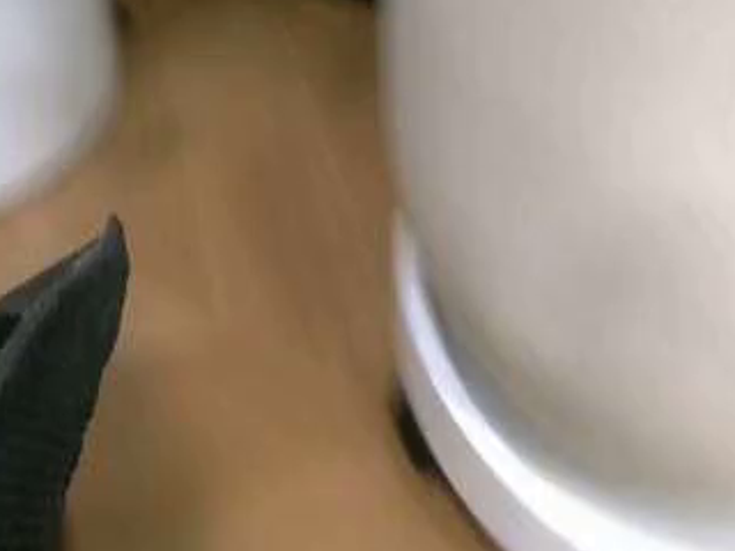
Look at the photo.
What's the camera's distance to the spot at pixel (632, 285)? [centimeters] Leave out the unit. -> 30.6
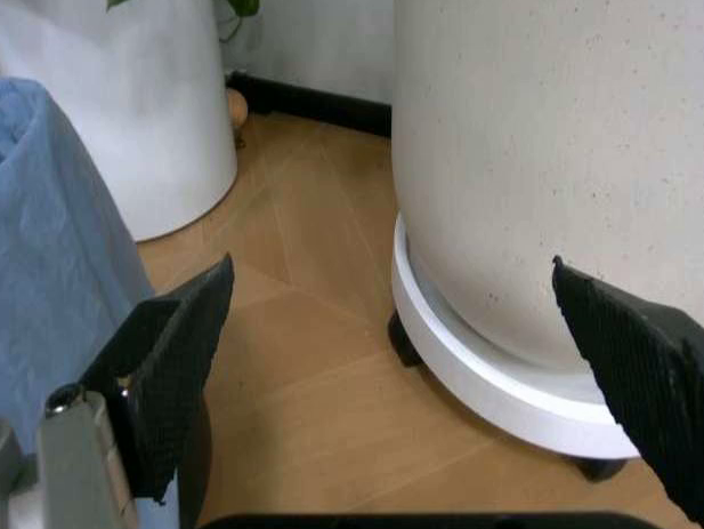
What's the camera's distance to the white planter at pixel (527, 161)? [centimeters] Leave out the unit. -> 25.9
